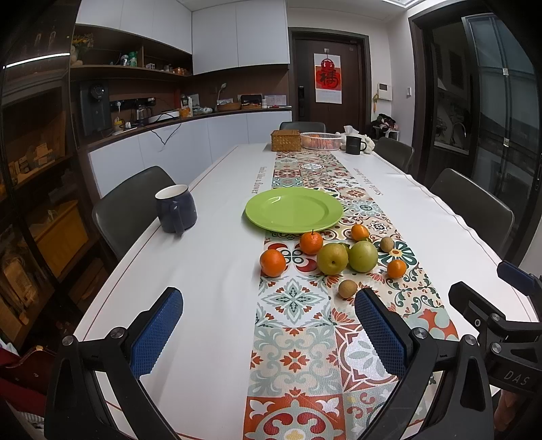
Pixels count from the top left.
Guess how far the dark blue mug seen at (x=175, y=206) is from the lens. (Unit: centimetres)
About 39.1 centimetres.

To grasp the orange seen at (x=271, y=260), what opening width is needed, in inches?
About 1.4 inches.

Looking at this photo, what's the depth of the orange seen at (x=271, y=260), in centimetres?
About 30.1 centimetres.

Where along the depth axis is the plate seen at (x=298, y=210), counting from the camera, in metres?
About 0.489 metres.

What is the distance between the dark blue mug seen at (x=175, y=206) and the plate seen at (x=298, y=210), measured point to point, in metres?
About 0.275 metres.

